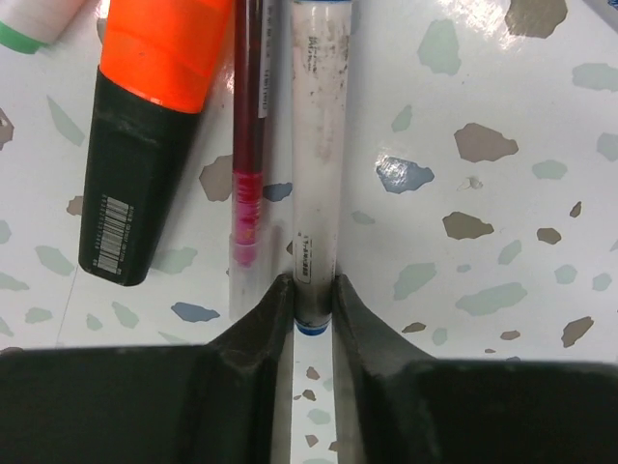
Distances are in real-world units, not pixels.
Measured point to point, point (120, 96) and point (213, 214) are 4.9 centimetres apart.
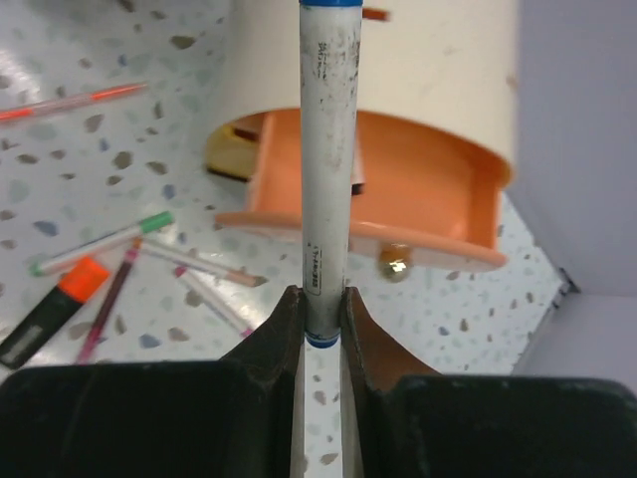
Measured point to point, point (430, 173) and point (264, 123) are 13.8 centimetres apart.
